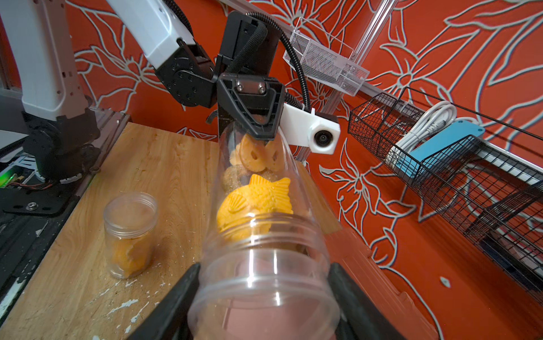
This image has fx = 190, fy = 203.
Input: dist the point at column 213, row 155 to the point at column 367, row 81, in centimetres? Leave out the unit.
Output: 60.9
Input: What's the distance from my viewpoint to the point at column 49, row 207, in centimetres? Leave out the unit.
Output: 34.0
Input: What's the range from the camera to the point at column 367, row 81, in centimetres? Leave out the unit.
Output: 69.1
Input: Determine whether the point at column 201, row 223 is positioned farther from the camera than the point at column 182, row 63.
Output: Yes
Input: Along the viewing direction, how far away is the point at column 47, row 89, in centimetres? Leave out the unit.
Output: 28.7
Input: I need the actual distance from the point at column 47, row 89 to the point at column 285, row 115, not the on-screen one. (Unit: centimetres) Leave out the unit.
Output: 36.2
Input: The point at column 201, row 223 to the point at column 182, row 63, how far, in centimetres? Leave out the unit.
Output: 32.6
